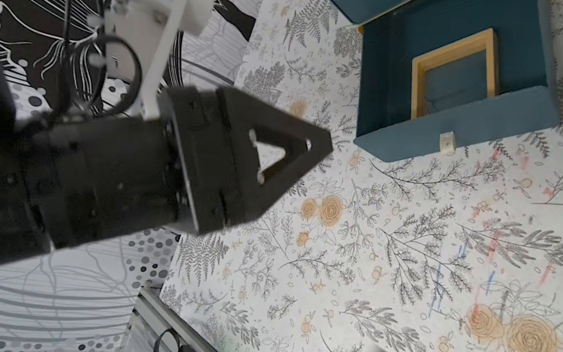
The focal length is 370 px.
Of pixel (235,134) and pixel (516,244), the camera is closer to pixel (235,134).
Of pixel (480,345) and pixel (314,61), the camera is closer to pixel (480,345).
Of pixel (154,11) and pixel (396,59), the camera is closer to pixel (154,11).
